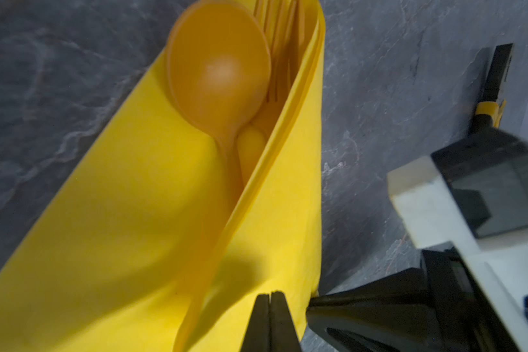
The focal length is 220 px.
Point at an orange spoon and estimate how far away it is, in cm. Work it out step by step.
Pixel: (220, 69)
Opposite edges: (168, 83), (259, 106)
Size in pixels = sqrt((259 - 168)**2 + (106 - 83)**2) = 94 px
Real size ~ 3.7 cm
Distance = focal length * real size / size in pixels = 220 * 3.7 / 94 = 8.7 cm
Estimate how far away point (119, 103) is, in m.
0.080
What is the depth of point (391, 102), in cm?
16.3
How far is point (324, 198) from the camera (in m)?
0.150
